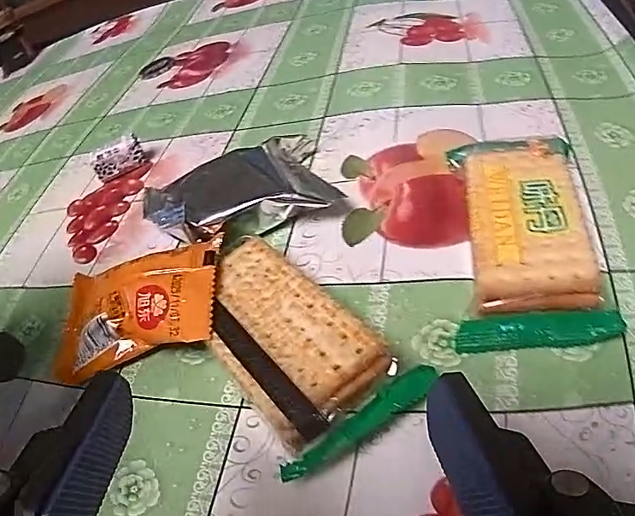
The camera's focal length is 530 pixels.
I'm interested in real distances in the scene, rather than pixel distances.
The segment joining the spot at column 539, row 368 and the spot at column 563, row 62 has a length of 23.3 cm.
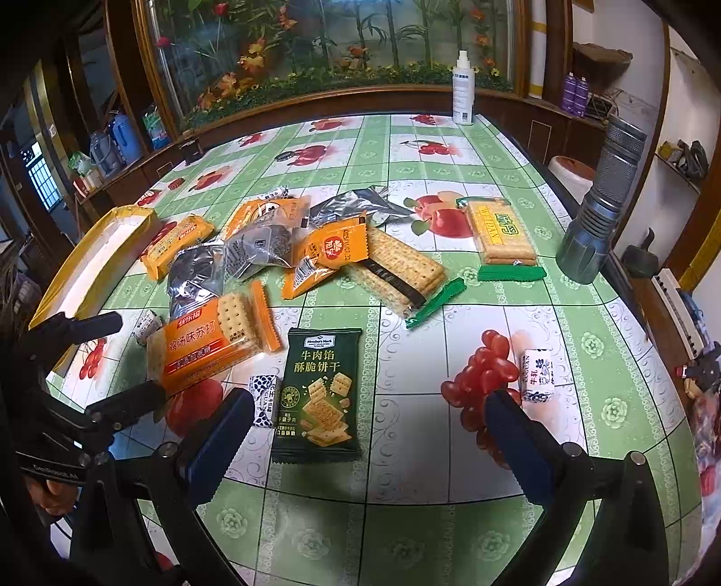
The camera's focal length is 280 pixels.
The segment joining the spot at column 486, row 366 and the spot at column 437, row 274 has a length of 7.3 cm.
